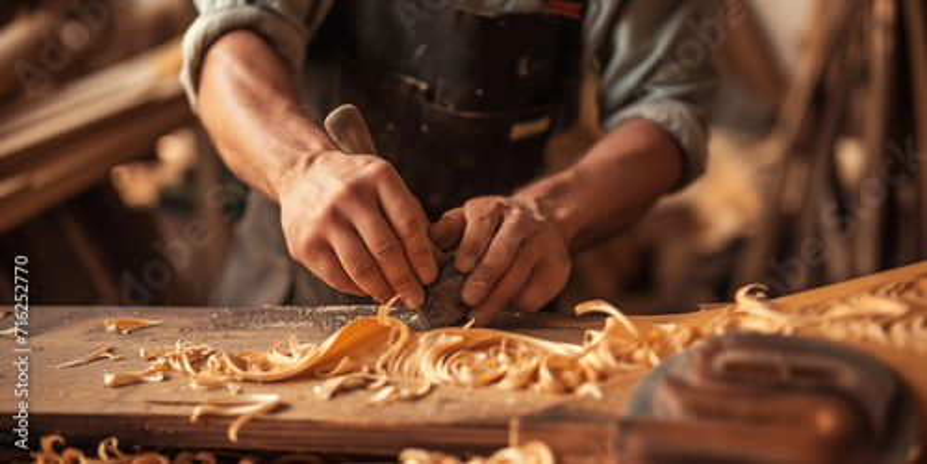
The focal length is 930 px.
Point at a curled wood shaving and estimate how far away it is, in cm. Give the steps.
Pixel: (238, 409)
Opposite edges: (190, 418), (279, 401)
Apparent size = √((279 − 190)² + (418 − 401)²) = 91 px
Real size ≈ 6.0 cm
Depth = focal length × real size ÷ apparent size = 930 × 6.0 ÷ 91 = 61.3 cm
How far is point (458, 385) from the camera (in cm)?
63.8
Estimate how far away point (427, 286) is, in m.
0.712
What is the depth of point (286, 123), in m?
0.762
